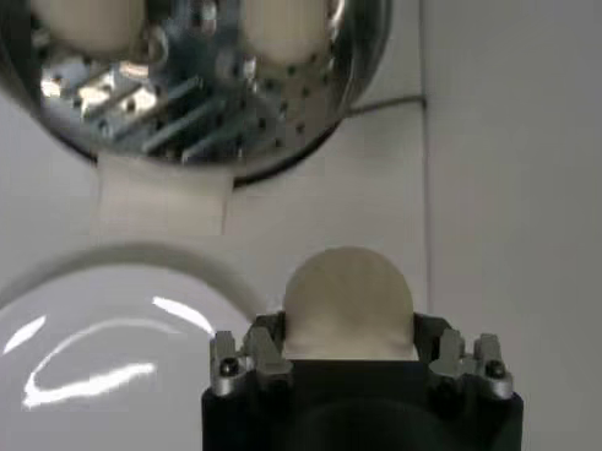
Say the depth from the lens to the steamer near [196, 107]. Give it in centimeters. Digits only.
33.9
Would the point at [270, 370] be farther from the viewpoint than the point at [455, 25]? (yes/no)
No
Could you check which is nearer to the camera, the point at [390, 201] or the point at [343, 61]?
point at [343, 61]
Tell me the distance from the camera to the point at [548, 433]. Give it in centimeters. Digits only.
32.4
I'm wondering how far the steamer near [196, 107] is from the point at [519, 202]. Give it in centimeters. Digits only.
30.8
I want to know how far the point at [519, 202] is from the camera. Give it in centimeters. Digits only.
37.2
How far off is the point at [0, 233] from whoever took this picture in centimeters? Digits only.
42.8
